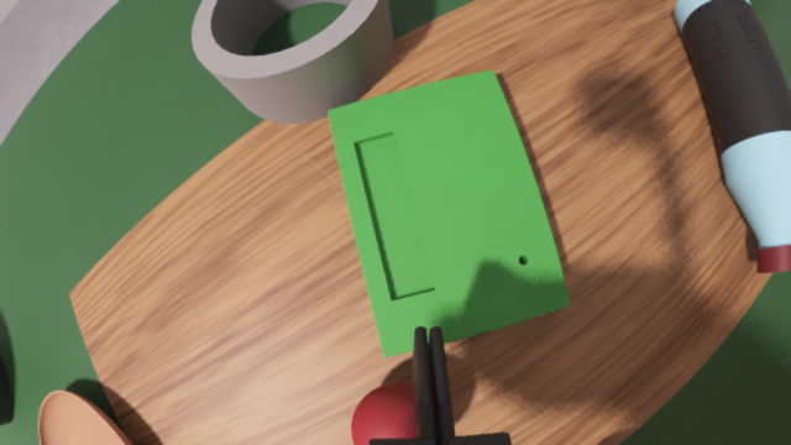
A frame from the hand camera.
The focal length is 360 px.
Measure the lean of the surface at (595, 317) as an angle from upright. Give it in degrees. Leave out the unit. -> 90
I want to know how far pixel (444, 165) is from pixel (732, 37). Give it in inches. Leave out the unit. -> 7.3
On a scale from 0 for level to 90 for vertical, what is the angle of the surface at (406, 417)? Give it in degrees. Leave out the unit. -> 38
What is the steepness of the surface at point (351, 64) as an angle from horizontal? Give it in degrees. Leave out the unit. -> 90
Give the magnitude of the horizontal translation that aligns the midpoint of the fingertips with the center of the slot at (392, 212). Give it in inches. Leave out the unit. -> 2.0
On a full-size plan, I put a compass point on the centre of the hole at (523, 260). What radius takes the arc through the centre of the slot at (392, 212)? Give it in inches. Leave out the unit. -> 2.3
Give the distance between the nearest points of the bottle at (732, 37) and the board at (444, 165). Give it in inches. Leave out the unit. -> 4.6
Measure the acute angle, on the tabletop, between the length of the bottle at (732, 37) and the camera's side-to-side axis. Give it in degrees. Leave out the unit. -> 90
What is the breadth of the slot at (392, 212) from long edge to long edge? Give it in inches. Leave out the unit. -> 0.7
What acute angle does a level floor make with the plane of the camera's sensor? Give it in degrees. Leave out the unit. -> 11
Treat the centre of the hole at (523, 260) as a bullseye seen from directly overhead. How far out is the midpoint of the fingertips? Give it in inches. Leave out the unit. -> 2.0
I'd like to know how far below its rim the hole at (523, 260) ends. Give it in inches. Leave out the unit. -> 0.3
